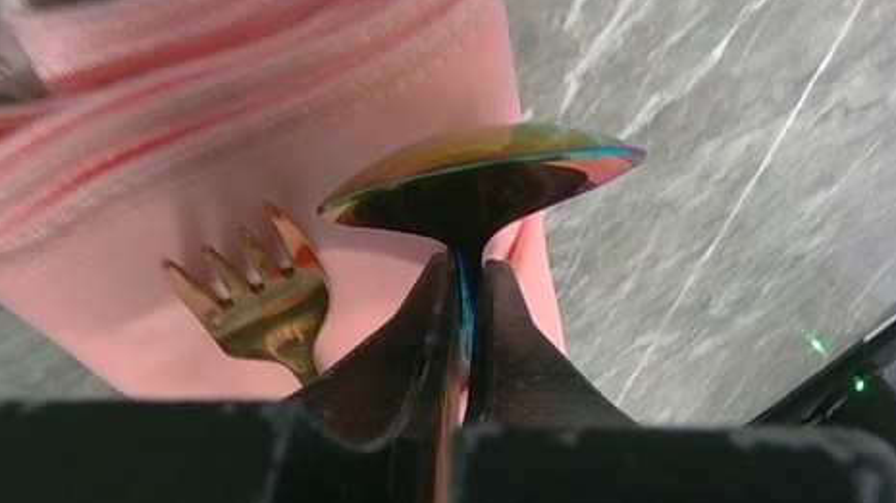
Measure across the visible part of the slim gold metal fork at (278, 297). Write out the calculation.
Physical span ≈ 2.2 cm
Endpoints: (212, 336), (323, 272)
Span in pixels = √((323 - 212)² + (336 - 272)²) = 128 px
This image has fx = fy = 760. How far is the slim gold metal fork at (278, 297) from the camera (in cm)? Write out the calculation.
Distance from the camera = focal length · physical span / span in pixels = 760 · 2.2 / 128 = 13.1 cm
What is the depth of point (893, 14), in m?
0.24
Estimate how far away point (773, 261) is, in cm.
32.5
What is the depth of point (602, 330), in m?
0.27
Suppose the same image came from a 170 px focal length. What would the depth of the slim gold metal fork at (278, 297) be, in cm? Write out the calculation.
Distance from the camera = focal length · physical span / span in pixels = 170 · 2.2 / 128 = 2.9 cm
